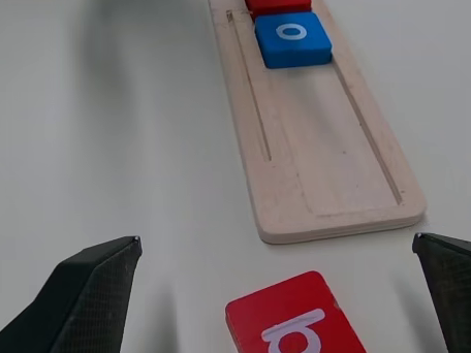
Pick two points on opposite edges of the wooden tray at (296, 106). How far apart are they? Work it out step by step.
Physical size ~ 5.8 cm
Opposite edges: (234, 120), (369, 91)
Size in the image = sqrt((369 - 234)**2 + (120 - 91)**2) = 138 px
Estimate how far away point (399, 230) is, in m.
0.14
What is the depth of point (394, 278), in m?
0.13
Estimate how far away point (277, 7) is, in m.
0.20
